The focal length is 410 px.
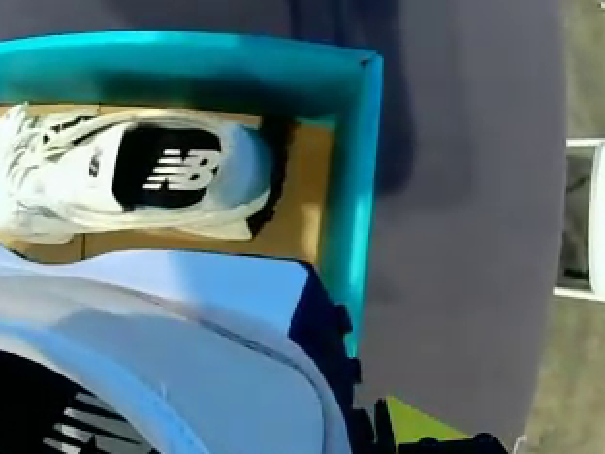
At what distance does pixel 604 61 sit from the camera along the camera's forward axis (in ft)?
3.779

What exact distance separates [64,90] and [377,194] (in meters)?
0.280

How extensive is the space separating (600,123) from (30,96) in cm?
158.6

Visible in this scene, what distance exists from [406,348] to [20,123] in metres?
0.374

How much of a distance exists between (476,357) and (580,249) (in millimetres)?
1124

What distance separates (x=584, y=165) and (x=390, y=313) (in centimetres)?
120.0

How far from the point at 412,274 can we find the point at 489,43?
24.1cm

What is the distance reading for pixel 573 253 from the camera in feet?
3.823

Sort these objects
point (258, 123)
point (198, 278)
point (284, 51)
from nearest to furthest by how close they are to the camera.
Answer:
1. point (198, 278)
2. point (284, 51)
3. point (258, 123)

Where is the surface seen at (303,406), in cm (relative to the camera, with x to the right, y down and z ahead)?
(0.0, 3.8, 8.1)

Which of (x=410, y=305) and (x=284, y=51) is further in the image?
(x=410, y=305)

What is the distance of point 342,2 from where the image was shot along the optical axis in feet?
1.115

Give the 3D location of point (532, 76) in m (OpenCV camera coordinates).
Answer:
(0.229, -0.157, 0.350)

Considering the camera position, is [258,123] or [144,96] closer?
[144,96]

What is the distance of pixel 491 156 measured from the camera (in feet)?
1.145

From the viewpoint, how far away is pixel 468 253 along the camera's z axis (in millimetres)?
350

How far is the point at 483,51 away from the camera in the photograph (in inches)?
13.64

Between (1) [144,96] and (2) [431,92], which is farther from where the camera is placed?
(2) [431,92]

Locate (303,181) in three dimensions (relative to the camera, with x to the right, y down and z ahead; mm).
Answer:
(1, -37, 335)

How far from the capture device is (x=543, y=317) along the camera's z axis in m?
0.356

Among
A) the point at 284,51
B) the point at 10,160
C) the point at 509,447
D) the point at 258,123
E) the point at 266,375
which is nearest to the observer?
the point at 266,375

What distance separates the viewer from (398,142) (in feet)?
1.132

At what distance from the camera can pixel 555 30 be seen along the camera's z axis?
35.0cm
